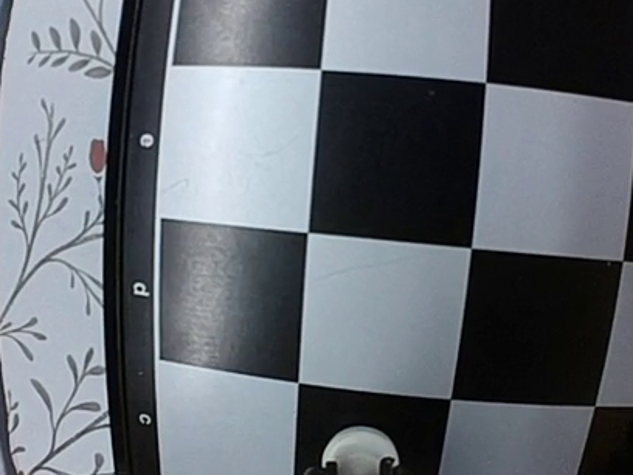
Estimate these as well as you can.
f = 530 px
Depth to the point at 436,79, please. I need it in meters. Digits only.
0.094
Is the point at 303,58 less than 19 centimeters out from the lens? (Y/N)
Y
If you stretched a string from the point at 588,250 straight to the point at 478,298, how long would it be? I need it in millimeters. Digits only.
24
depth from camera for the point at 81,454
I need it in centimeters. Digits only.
14.0
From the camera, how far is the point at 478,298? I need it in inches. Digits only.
3.9
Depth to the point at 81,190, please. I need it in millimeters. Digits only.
128
